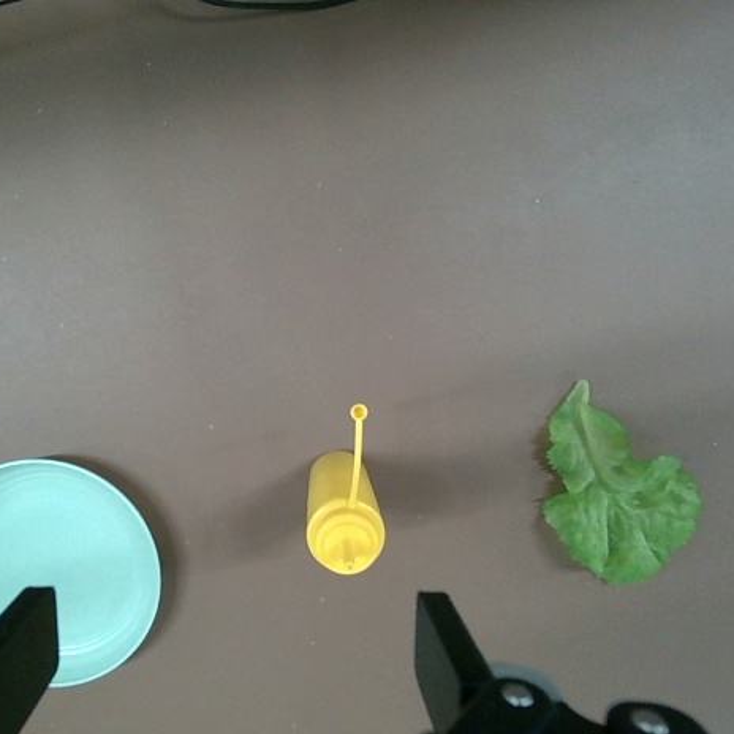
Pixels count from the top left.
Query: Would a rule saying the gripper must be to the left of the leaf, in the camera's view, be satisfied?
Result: Yes
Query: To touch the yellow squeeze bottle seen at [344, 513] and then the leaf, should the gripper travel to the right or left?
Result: Right
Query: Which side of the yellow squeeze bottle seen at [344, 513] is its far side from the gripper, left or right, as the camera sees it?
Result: Right
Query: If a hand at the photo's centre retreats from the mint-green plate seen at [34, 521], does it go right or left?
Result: Right
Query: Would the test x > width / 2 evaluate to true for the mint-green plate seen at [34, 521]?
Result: No
